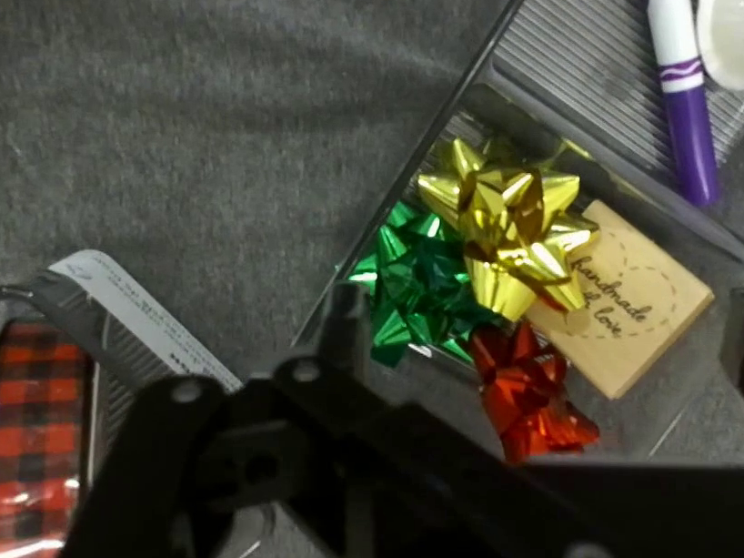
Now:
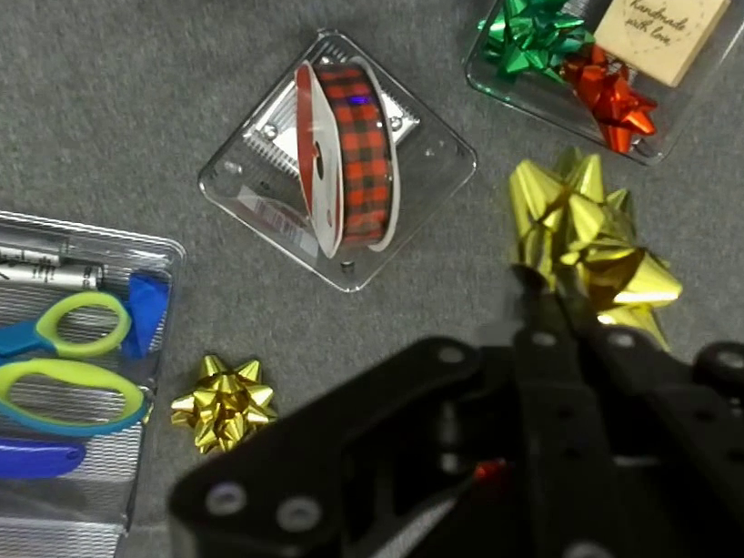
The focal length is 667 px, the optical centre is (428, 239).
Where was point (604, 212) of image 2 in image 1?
moved
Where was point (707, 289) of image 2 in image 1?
out of view
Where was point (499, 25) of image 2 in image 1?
[370, 273]
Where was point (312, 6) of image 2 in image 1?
[80, 214]
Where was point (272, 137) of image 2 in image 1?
out of view
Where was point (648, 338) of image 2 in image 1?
on the gripper
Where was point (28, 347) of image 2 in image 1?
out of view
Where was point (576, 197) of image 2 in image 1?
moved
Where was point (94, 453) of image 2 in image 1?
out of view
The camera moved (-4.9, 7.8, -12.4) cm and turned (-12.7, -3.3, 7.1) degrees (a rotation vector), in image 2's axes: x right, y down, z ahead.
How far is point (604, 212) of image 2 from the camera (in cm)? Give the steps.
In image 1: it moved, so can't triangulate
Estimated depth ≈ 16.3 cm
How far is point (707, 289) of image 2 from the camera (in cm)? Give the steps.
In image 1: out of view, so can't triangulate
Estimated depth ≈ 47.7 cm
